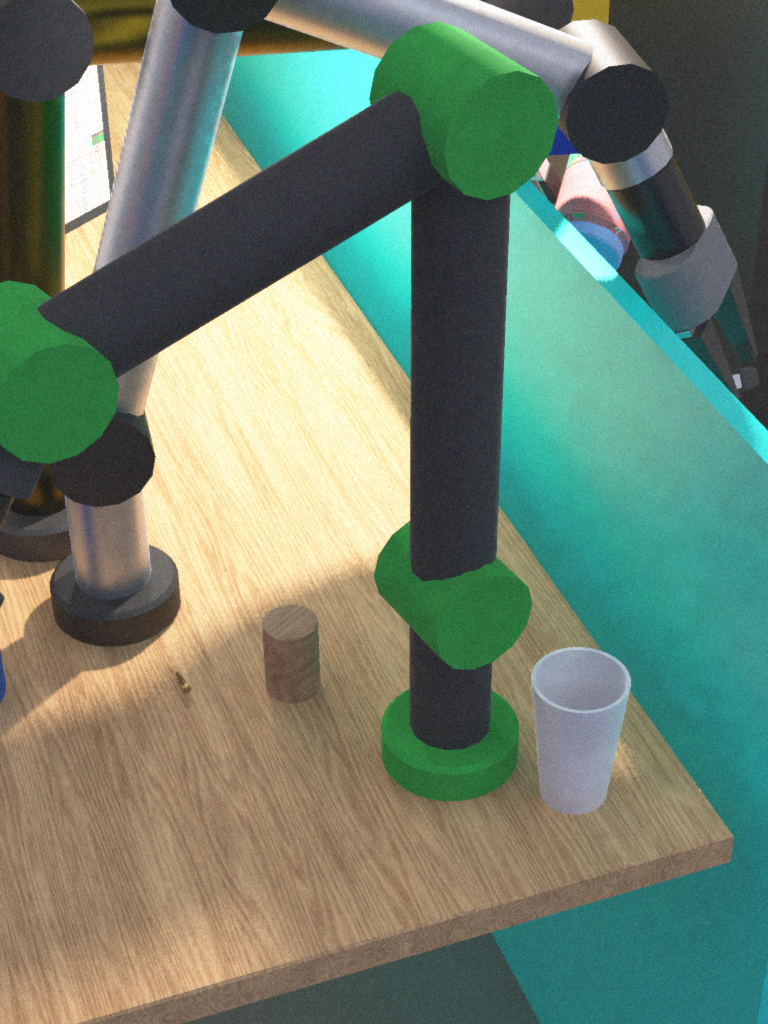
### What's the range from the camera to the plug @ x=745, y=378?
1.59 m

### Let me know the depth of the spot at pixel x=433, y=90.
1.09 m

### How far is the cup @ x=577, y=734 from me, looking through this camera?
1.33 m

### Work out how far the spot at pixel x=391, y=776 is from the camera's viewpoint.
1.42 m

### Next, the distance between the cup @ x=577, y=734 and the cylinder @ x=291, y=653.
0.25 m

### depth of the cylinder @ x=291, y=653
1.46 m

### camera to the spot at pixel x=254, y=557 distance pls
1.64 m

